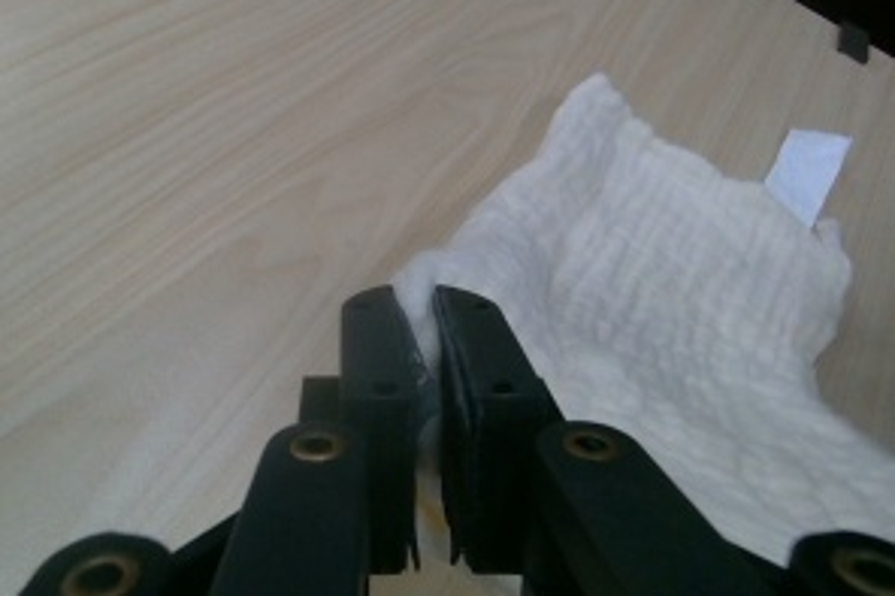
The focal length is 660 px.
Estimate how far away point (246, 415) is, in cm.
19.1
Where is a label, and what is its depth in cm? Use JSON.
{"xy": [808, 173], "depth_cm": 34.0}
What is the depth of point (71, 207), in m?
0.214
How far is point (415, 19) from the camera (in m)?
0.324
